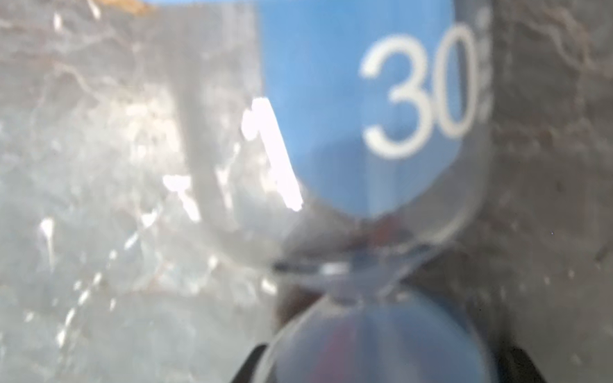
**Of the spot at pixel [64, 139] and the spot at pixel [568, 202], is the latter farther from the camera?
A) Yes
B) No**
B)

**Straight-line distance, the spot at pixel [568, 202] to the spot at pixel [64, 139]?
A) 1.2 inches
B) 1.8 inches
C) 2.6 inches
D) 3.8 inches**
D)

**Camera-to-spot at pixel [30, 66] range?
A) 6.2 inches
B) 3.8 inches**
B)

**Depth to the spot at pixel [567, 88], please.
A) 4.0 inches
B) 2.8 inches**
B)

